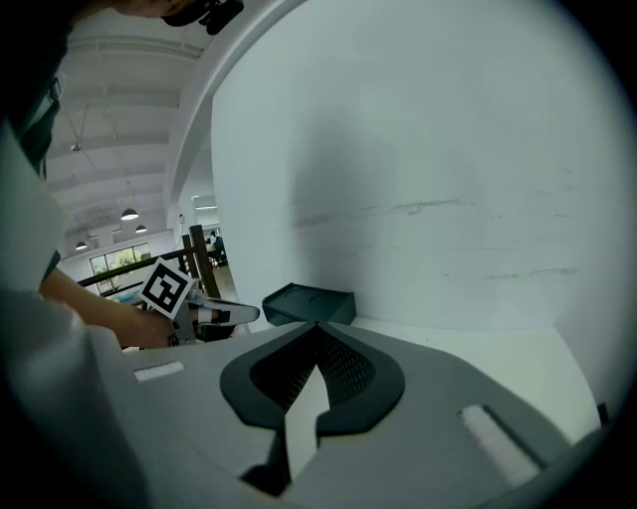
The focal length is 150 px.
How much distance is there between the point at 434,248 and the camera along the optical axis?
0.265 m

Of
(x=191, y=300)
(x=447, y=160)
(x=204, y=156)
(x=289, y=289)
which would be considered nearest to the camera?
(x=191, y=300)

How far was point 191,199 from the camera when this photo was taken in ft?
9.085

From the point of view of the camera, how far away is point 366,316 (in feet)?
1.290

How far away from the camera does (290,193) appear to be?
44.9 centimetres

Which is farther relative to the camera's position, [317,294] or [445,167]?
[317,294]

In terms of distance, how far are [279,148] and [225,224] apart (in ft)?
1.824

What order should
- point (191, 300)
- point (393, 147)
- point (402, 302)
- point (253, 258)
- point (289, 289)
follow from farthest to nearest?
point (253, 258)
point (289, 289)
point (402, 302)
point (393, 147)
point (191, 300)

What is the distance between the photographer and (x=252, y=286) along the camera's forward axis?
0.731 metres

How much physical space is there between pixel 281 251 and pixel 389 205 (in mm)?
386

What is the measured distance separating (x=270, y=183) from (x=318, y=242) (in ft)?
0.911

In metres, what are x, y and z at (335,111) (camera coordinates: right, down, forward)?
(0.040, -0.351, 0.301)

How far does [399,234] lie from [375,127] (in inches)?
9.59

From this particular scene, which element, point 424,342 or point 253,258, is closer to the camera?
point 424,342

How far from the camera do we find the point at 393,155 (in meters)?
0.267

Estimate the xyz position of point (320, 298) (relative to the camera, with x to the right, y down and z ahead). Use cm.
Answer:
(0.3, 13.9, 41.6)

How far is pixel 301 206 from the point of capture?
1.435 feet

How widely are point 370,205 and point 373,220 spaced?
35 mm

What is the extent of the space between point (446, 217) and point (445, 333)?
0.869 feet

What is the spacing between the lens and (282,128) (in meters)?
0.404

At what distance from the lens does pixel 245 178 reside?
568 mm

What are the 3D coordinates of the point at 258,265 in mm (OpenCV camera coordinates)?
(-279, 73, 649)

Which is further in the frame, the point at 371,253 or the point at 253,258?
the point at 253,258
